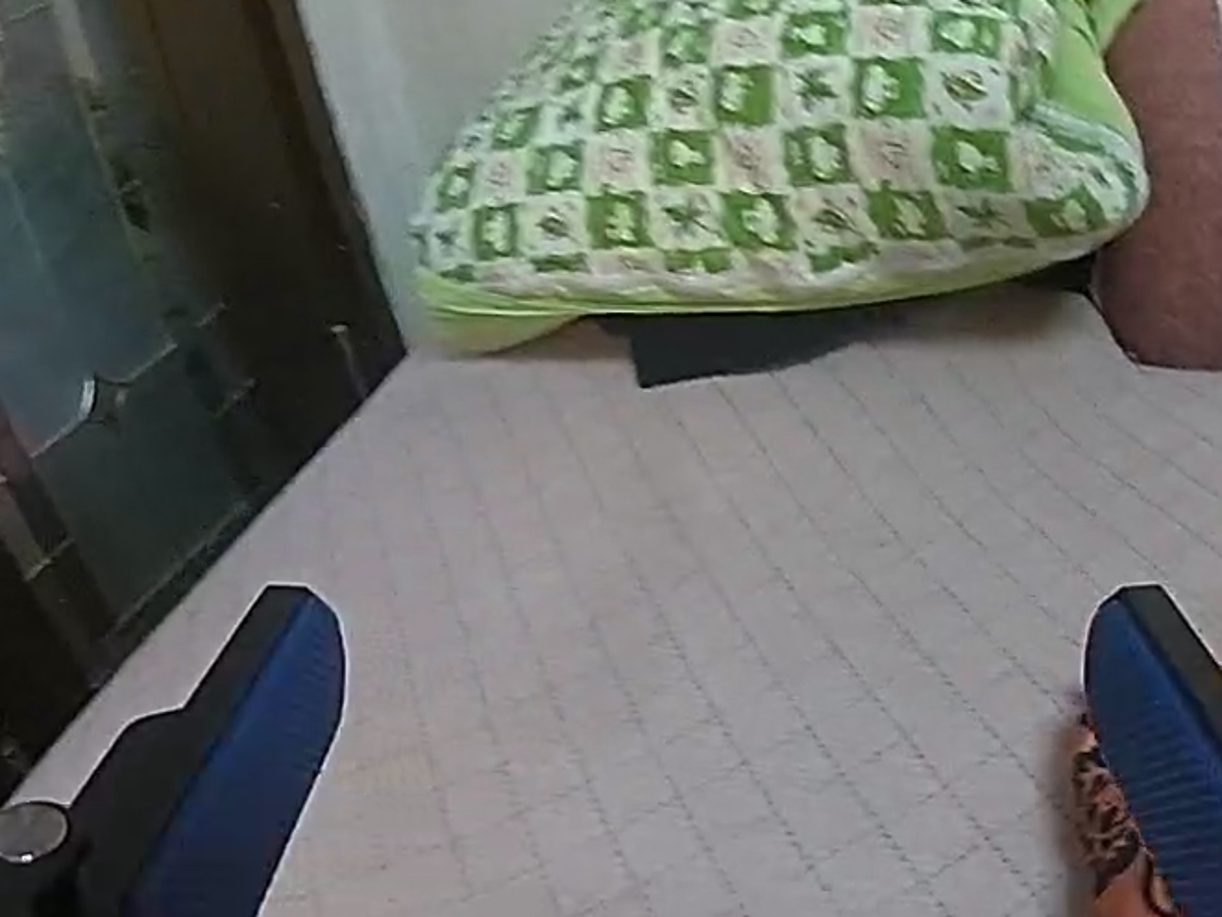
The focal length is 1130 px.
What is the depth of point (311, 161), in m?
1.211
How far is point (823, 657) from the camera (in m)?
0.542
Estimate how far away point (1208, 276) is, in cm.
69.8
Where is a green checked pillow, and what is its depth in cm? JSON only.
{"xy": [838, 108], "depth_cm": 63.0}
